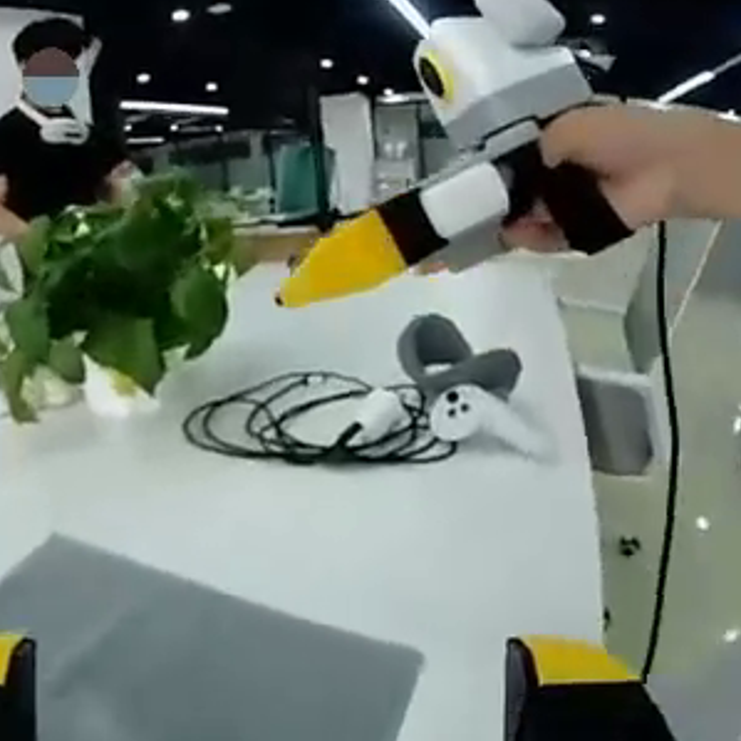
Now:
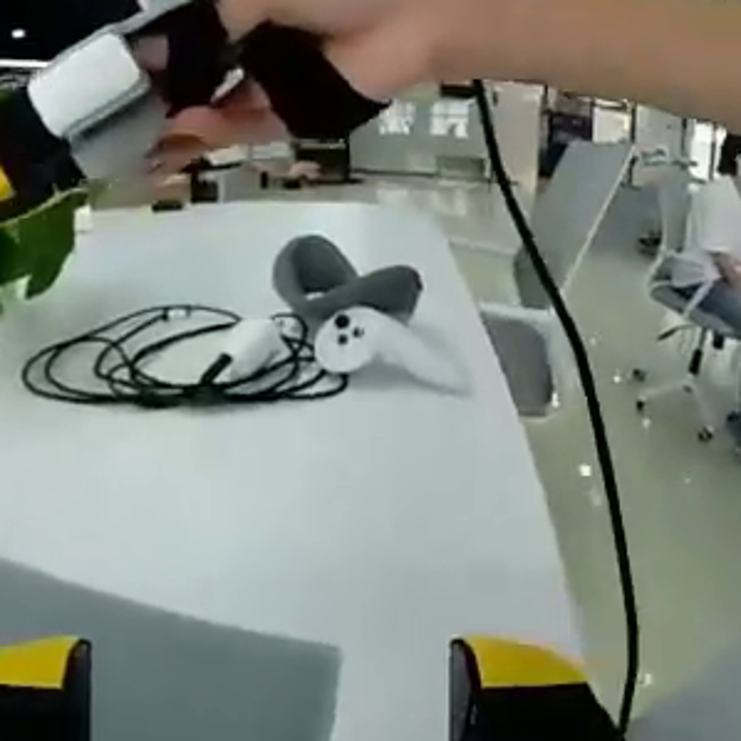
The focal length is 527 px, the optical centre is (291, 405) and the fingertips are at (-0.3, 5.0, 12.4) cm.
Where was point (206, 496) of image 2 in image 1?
[338, 537]
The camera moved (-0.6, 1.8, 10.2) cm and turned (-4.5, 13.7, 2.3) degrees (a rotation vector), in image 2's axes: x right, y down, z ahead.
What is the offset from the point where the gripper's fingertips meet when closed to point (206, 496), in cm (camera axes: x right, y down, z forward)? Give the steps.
Match in image 1: (338, 537)
Lens distortion: too large to triangulate
Depth ≈ 32.1 cm
Right of the camera ≈ -5.2 cm
Down from the camera ≈ 5.7 cm
From the fingertips = (right, down, depth) - fingertips = (-5.2, 5.7, 32.1) - (-0.3, 5.0, 12.4) = (-4.9, 0.7, 19.7) cm
Is that point where the fingertips would close? no
